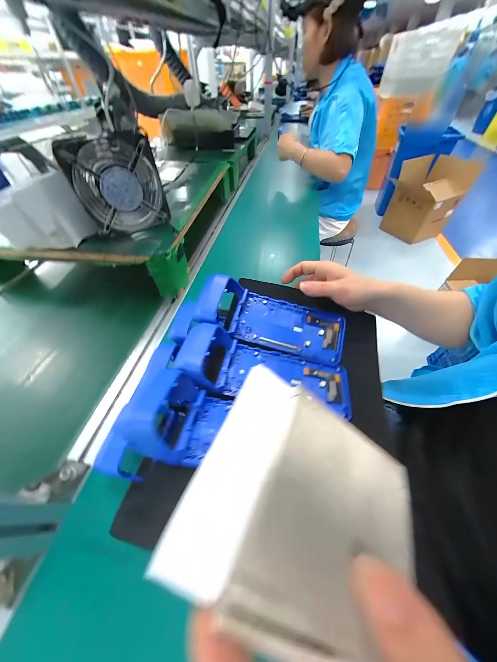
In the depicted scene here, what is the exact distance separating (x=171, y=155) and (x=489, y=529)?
1475 millimetres

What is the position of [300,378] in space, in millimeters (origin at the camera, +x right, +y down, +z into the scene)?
(72, 66, 300)

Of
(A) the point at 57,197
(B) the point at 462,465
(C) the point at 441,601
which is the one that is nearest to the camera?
(C) the point at 441,601

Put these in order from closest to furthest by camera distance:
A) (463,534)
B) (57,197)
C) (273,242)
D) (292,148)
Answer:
(463,534) < (57,197) < (292,148) < (273,242)

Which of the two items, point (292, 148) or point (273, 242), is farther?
point (273, 242)

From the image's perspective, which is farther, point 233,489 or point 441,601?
point 441,601

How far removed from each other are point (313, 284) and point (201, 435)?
0.798 feet

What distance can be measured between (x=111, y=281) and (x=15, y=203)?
179mm

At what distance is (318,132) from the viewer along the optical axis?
827 millimetres

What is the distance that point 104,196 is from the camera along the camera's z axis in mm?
392

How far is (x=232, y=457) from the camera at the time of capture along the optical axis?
0.314 ft

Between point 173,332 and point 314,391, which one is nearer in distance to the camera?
point 314,391

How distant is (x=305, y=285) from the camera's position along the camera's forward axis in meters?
0.311

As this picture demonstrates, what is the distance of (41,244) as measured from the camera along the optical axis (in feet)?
1.354

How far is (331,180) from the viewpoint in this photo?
90.7 cm

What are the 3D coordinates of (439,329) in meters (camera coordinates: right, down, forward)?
(0.315, -0.002, 0.356)

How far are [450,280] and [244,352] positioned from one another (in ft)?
5.135

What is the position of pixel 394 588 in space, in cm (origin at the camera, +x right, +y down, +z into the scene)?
(5.7, 10.0, 8.4)

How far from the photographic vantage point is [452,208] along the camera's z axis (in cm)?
174.6

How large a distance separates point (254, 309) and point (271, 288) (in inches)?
2.15

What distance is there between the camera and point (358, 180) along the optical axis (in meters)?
0.939

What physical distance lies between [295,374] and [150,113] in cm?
125.5

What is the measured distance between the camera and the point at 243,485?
93mm
